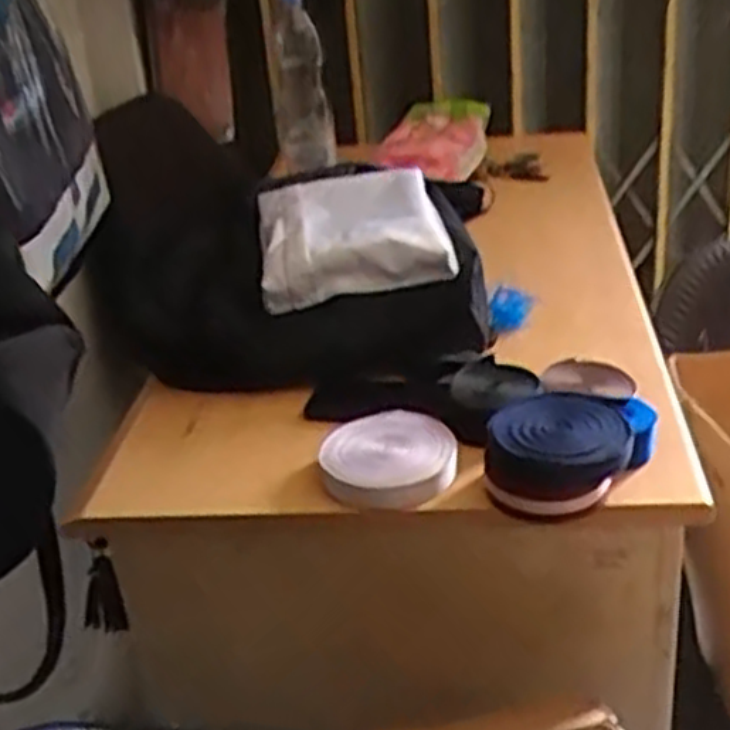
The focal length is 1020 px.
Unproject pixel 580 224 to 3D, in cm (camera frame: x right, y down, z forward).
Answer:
(37.3, -24.3, 174.6)

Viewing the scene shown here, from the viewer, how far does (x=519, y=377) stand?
1024mm

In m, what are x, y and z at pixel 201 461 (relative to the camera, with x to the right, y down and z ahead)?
(-0.165, 0.098, 1.038)

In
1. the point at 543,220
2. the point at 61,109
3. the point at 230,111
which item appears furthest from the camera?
the point at 230,111

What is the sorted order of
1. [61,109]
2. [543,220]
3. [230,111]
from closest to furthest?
1. [61,109]
2. [543,220]
3. [230,111]

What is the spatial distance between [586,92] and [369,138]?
44.9 cm

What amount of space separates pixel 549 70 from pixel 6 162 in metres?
1.24

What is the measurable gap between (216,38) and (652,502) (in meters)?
1.36

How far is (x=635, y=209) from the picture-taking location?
6.913 feet

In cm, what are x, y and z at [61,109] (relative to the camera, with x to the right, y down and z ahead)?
(-39.0, -32.8, 132.8)

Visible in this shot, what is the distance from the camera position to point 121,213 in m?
1.42

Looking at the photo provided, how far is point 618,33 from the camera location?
2027 mm

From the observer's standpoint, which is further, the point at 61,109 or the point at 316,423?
the point at 61,109

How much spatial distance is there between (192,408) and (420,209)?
35.7 centimetres

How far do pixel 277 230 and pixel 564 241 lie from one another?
68.4 cm

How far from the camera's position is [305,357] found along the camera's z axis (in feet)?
3.64

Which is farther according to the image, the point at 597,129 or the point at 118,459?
the point at 597,129

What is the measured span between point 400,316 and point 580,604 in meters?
0.37

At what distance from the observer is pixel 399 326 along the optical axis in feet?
3.70

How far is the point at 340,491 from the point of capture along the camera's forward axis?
35.52 inches

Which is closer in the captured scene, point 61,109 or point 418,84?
point 61,109

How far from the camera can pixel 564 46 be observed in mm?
2005

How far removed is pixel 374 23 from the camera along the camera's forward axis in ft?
6.82
